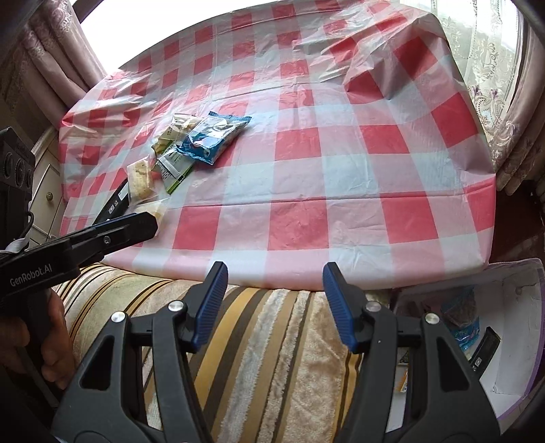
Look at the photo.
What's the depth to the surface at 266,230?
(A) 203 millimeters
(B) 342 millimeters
A
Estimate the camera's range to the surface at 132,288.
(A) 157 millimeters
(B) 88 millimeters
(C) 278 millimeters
A
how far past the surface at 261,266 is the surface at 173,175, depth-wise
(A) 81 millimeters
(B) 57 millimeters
A
